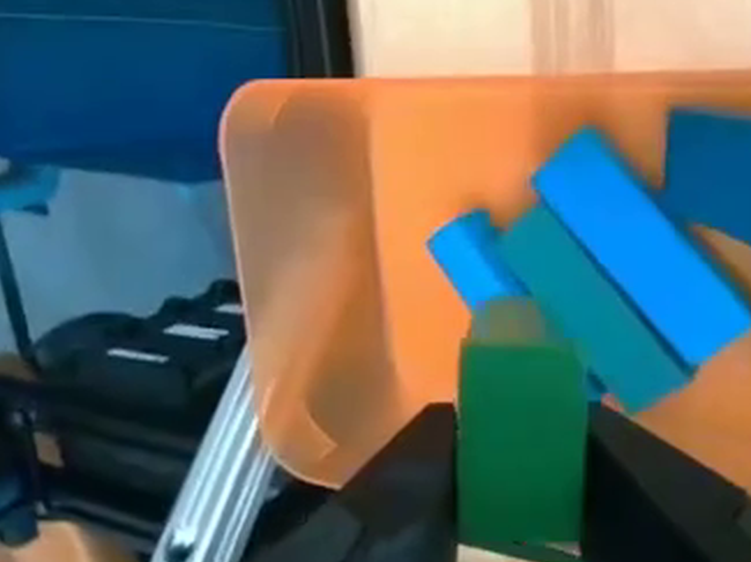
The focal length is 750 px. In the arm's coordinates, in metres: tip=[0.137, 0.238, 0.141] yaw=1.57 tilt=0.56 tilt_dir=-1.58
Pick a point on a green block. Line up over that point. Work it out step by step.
Green block: at (521, 445)
Spot straight below the gripper: (734, 238)
Offset right in the image ≈ 0.008 m, after correcting for the viewing angle (in raw pixels, the point is left of the landing spot)
Offset up in the image ≈ 0.010 m, after correcting for the viewing angle (in raw pixels, the point is below the landing spot)
Image right, in the arm's axes = (cos(yaw), sin(yaw)) = (cos(1.57), sin(1.57)) = (0.001, 1.000)
Image up, in the arm's axes = (-sin(yaw), cos(yaw)) = (-1.000, 0.001)
Move = offset right * image right + offset up * image up = 0.008 * (0.001, 1.000) + 0.010 * (-1.000, 0.001) = (-0.010, 0.008) m
Target = tip + move = (0.137, 0.238) + (-0.010, 0.008) = (0.127, 0.246) m
Distance to move = sqrt((-0.010)^2 + 0.008^2) = 0.013 m
Lined up to begin with (within 0.02 m)? 0.013 < 0.02, so yes
